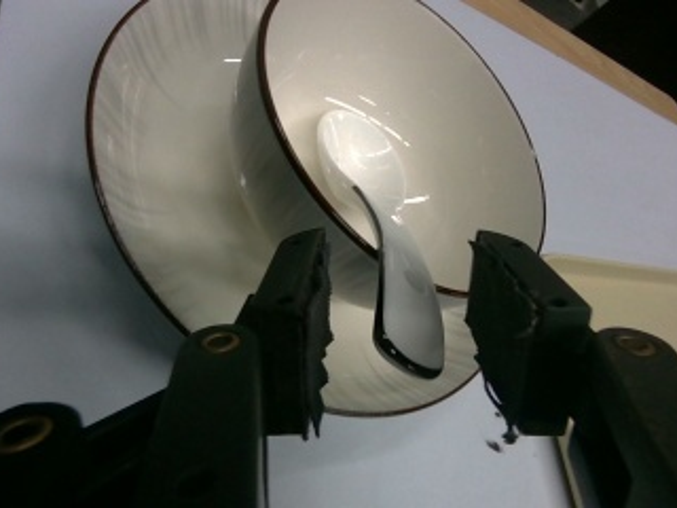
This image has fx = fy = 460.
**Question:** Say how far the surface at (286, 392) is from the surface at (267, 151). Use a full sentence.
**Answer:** The vector from the surface at (286, 392) to the surface at (267, 151) has a length of 2.5 inches.

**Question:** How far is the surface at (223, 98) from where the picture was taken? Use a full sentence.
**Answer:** From the viewpoint of this photo, the surface at (223, 98) is 7.3 inches away.

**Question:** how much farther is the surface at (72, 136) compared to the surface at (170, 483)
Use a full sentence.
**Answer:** In this image, the surface at (72, 136) is behind the surface at (170, 483) by roughly 4.4 inches.

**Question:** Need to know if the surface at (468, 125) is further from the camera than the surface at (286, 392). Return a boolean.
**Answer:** true

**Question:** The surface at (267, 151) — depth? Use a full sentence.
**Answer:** The z-distance from the camera to the surface at (267, 151) is 4.6 inches.

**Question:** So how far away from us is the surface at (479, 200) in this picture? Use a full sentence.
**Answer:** Seen from the camera, the surface at (479, 200) lies at a depth of 7.1 inches.

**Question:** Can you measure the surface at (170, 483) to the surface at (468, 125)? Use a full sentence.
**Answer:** The Euclidean distance from the surface at (170, 483) to the surface at (468, 125) measures 6.7 inches.

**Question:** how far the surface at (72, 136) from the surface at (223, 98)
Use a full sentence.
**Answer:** The surface at (72, 136) and the surface at (223, 98) sit about 2.2 inches from each other.

